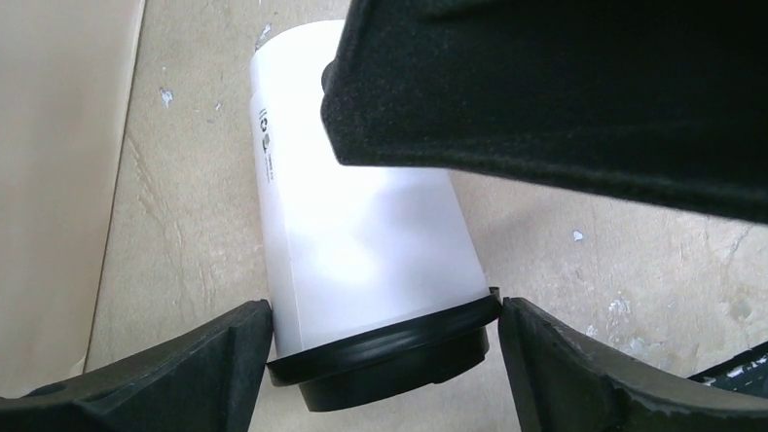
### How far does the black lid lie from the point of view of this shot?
11.4 cm

